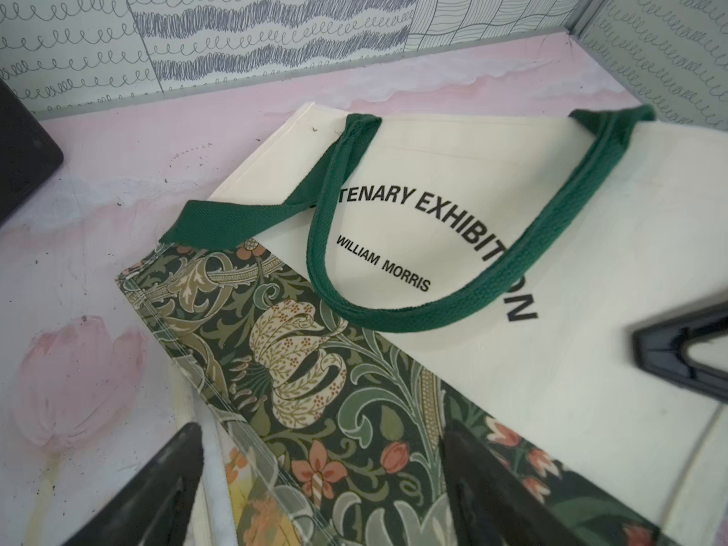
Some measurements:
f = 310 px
Along where the gripper points, the separation between its tips and the bag at column 427, row 241 is 15.5 cm.
The left/right displacement of the green strap at column 211, row 224 relative to the tool tip is 10.7 cm to the left.
The lateral offset of the bag at column 427, row 241 from the gripper fingertips is 8.0 cm to the right.
Only counting the approach direction, the green strap at column 211, row 224 is forward of the fingertip plane by 22.0 cm.
